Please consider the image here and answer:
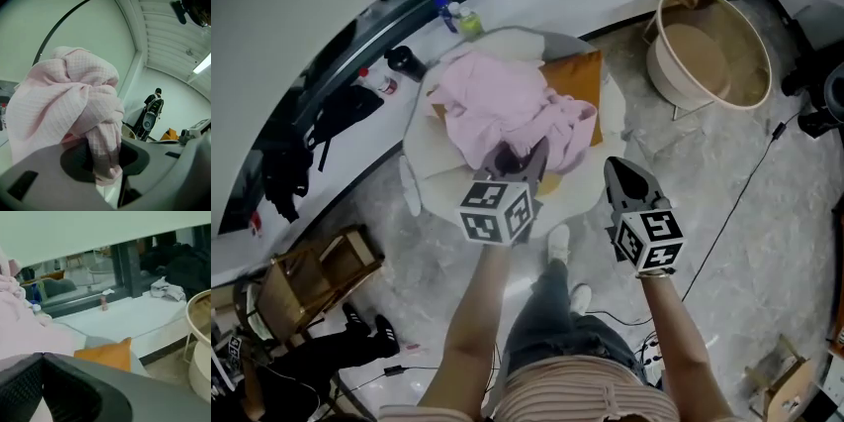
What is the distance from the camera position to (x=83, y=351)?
0.486 metres

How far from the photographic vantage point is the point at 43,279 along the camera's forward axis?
4.090ft

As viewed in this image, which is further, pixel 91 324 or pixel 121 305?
pixel 121 305

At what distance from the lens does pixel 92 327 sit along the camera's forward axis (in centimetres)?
89.2

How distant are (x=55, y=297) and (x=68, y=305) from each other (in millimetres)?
327

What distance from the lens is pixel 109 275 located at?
1.327 metres

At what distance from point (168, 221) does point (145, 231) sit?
0.633 ft

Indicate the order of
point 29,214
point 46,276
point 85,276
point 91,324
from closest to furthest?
point 29,214 → point 91,324 → point 46,276 → point 85,276

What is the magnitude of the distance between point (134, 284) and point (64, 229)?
22.32 inches

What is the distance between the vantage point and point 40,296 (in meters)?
1.112

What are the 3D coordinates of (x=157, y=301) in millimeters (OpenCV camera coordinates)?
(325, -84, 1018)

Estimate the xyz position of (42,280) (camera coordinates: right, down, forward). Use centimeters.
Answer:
(-52.7, -30.0, 121.9)

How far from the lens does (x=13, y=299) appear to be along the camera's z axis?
178 mm

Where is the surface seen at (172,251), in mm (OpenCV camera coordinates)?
(614, -527, 1320)

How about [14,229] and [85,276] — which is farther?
[85,276]

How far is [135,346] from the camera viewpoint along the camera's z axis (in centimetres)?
93.4

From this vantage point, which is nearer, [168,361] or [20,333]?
[20,333]

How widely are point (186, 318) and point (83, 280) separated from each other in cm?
107.5

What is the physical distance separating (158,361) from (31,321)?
1.028 meters

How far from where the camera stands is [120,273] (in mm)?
1111

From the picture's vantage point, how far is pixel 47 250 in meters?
0.686

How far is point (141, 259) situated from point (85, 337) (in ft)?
3.094

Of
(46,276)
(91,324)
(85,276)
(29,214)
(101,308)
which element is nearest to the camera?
(29,214)
